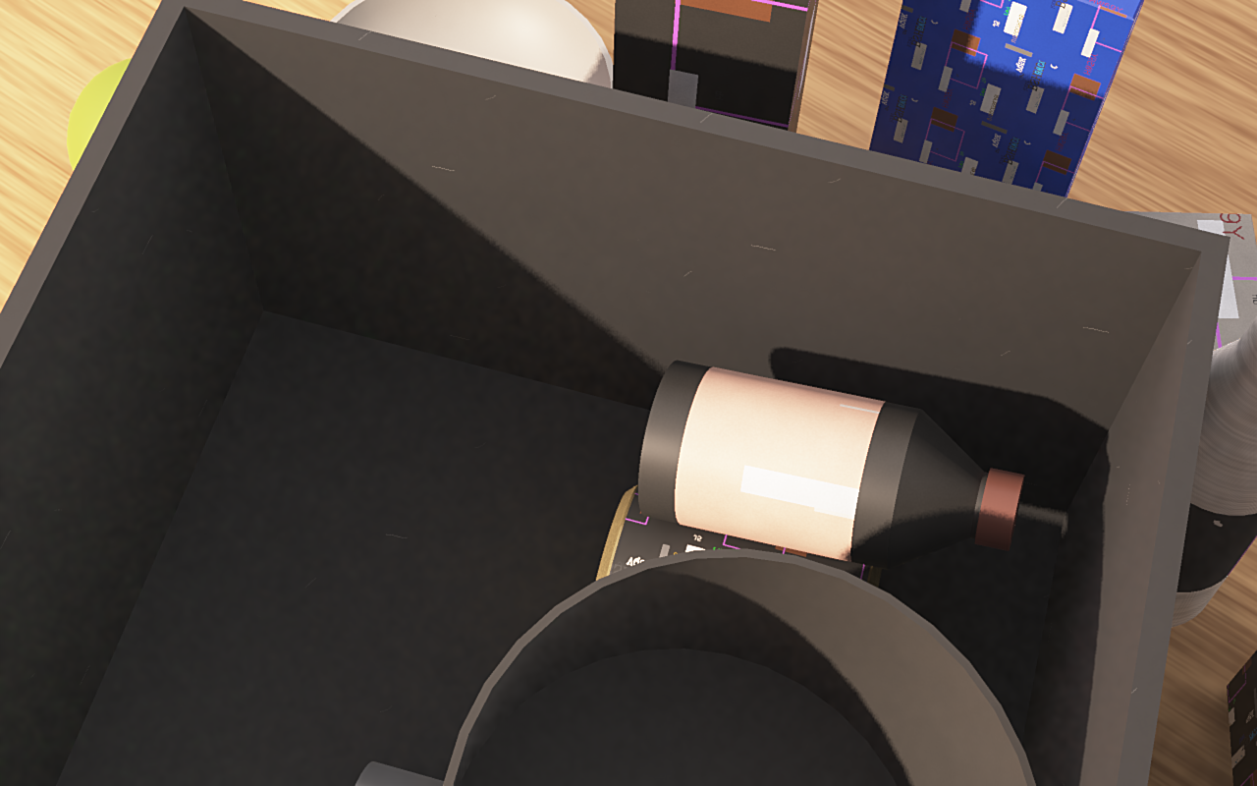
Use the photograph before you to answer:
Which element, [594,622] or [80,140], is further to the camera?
[80,140]

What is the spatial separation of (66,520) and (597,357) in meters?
0.245

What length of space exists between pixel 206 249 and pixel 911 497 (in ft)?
1.028

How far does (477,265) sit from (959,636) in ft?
0.863

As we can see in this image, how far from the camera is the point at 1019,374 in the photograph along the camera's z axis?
2.568 feet

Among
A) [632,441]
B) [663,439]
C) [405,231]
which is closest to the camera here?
[663,439]

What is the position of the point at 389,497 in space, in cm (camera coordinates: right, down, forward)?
(-10.7, 4.7, 86.8)

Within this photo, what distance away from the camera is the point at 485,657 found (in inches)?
32.77

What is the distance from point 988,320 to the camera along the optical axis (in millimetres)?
756

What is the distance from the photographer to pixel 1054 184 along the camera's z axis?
0.893m

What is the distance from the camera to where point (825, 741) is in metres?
0.750

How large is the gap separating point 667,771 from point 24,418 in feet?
0.884

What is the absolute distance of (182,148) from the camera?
759 mm

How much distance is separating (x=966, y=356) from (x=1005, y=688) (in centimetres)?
15.2

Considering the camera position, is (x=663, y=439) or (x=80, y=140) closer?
(x=663, y=439)

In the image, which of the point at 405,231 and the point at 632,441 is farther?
the point at 632,441

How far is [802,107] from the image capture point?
3.229ft

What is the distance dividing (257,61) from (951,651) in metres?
0.341

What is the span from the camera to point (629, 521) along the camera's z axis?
2.573 feet

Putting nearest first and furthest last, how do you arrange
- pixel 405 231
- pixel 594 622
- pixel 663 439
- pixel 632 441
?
1. pixel 594 622
2. pixel 663 439
3. pixel 405 231
4. pixel 632 441

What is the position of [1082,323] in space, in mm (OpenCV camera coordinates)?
(173, -26, 740)

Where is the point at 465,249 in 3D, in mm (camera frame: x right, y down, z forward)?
(-68, -61, 817)

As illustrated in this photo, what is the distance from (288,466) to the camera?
0.874 m
